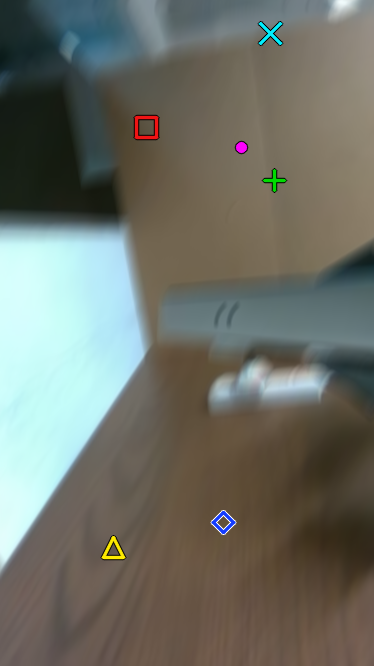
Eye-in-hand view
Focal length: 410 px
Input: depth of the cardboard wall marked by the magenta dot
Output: About 1.035 meters.
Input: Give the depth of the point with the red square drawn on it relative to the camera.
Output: About 1.041 meters.
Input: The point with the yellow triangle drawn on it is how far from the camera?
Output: About 0.456 meters.
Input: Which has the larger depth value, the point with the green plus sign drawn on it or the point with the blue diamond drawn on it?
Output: The point with the green plus sign drawn on it.
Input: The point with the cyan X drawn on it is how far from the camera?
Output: About 0.952 meters.
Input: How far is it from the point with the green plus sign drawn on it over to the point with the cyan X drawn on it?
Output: About 0.345 meters.
